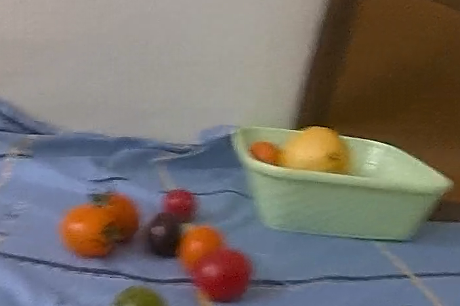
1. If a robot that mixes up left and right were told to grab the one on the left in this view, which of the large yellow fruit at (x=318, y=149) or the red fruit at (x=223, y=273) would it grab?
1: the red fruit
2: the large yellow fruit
2: the large yellow fruit
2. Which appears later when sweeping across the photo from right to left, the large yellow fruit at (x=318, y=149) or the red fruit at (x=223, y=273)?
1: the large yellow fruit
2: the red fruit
2: the red fruit
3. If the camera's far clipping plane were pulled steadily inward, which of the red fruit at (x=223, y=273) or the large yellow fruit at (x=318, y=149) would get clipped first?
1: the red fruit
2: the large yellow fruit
2: the large yellow fruit
